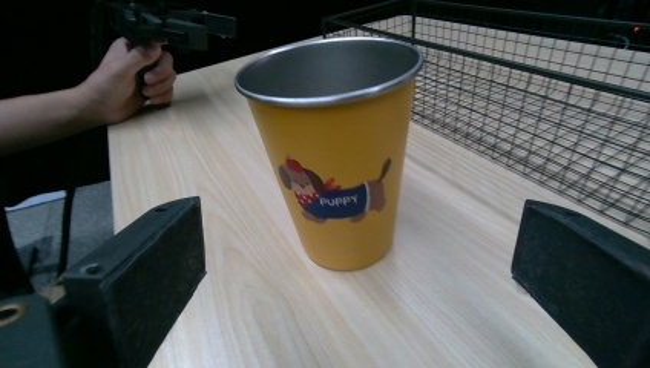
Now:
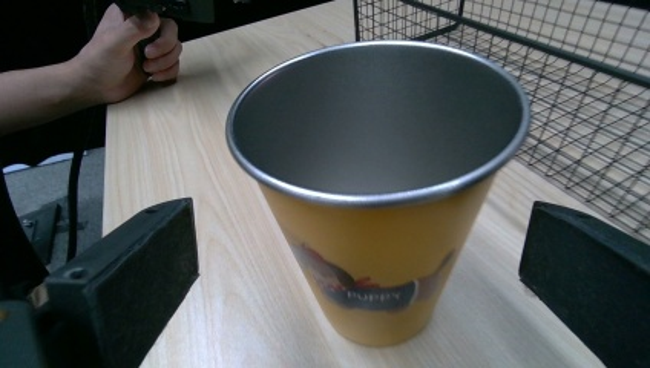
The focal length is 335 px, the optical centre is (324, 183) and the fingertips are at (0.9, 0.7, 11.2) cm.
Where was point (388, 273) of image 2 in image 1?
[346, 174]
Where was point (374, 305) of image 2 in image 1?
[340, 211]
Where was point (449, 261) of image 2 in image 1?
[389, 171]
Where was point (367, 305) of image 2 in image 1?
[335, 212]
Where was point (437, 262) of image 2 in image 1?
[379, 168]
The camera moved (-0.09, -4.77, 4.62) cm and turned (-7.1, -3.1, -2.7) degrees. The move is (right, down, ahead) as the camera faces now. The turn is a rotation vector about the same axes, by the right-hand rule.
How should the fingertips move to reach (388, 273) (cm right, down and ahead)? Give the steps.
Same point in image 1: (346, 174)
Lens distortion: small
Without the rotation = (346, 174) rotated by (7.1, 3.1, 2.7) degrees = (366, 133)
Disparity in y = 133 - 273 = -140 px
Pixels from centre = 133 - 183 = -50 px
Depth = (focal length × move down - pixels from centre × move ahead) / disparity = (335 × (-4.77) - (-50) × 4.62) / (-140) = (-1597.95 - (-231)) / (-140) = -1366.95 / (-140) = 9.8 cm
Right of the camera = (x - centre x) × depth / focal length = (388 - 324) × 9.8 / 335 = 1.9 cm
Down from the camera = (y - centre y) × depth / focal length = (273 - 183) × 9.8 / 335 = 2.6 cm
From the fingertips = (right, down, depth) - fingertips = (1.9, 2.6, 9.8) - (0.9, 0.7, 11.2) = (1.0, 1.9, -1.4) cm
If I closed now, would that point be between the fingertips? maybe
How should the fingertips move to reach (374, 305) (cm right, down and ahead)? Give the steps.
Same point in image 1: (340, 211)
Lens distortion: small
Without the rotation = (340, 211) rotated by (7.1, 3.1, 2.7) degrees = (358, 171)
Disparity in y = 171 - 305 = -134 px
Pixels from centre = 171 - 183 = -12 px
Depth = (focal length × move down - pixels from centre × move ahead) / disparity = (335 × (-4.77) - (-12) × 4.62) / (-134) = (-1597.95 - (-55.44)) / (-134) = -1542.51 / (-134) = 11.5 cm
Right of the camera = (x - centre x) × depth / focal length = (374 - 324) × 11.5 / 335 = 1.7 cm
Down from the camera = (y - centre y) × depth / focal length = (305 - 183) × 11.5 / 335 = 4.2 cm
From the fingertips = (right, down, depth) - fingertips = (1.7, 4.2, 11.5) - (0.9, 0.7, 11.2) = (0.8, 3.5, 0.3) cm
If I closed now, would that point be between the fingertips? no
